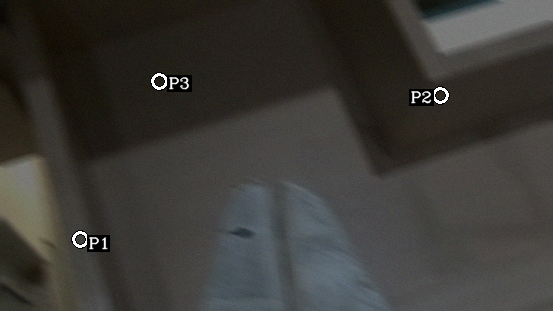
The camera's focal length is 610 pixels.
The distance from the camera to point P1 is 36.2cm.
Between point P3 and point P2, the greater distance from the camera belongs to point P3.
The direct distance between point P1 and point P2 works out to 27.4cm.
